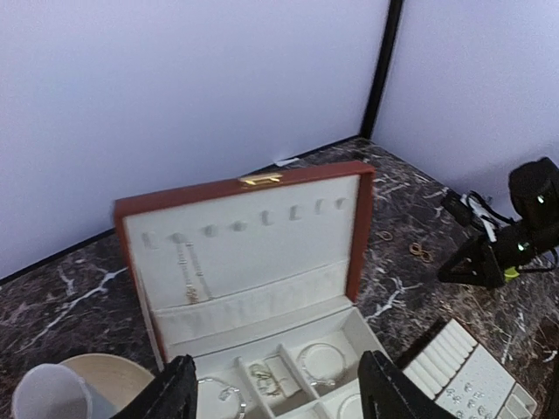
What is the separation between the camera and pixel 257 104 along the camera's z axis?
0.57 metres

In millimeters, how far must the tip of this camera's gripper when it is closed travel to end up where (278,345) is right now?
250

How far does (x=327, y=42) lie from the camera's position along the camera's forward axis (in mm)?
594

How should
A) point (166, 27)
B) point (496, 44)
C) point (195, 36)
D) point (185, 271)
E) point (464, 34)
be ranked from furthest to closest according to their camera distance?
point (464, 34), point (496, 44), point (195, 36), point (166, 27), point (185, 271)

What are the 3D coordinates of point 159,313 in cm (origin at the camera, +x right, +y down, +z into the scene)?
(-10.7, 9.7, 26.0)

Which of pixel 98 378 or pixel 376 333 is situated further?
pixel 376 333

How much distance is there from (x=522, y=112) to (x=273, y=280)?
27.63 inches

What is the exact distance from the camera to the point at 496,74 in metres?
0.53

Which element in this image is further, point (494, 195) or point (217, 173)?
point (494, 195)

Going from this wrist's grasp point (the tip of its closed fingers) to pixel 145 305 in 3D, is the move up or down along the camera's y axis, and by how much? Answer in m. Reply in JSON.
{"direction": "down", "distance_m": 0.023}

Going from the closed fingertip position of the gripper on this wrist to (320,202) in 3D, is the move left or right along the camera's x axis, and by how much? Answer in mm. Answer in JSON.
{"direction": "right", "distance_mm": 42}

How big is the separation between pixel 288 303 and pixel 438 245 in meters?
0.37

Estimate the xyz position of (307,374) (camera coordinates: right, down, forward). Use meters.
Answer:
(0.041, 0.192, 0.316)

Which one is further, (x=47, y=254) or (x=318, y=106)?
(x=318, y=106)

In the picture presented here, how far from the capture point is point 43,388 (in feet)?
0.60

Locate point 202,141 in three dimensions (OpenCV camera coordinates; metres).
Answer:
(-0.129, -0.127, 0.534)

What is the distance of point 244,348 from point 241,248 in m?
0.12

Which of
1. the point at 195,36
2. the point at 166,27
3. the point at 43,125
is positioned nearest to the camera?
the point at 43,125

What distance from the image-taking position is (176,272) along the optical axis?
0.25m

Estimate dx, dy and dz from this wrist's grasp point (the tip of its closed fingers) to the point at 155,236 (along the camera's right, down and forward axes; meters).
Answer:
(-0.096, -0.033, 0.135)

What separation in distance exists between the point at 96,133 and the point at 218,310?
318 millimetres

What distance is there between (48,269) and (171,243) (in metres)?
0.33

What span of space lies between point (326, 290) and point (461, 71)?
0.67m

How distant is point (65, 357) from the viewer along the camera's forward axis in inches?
11.50

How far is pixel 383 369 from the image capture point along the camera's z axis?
72mm

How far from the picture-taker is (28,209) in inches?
14.13

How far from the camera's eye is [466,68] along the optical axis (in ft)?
1.92
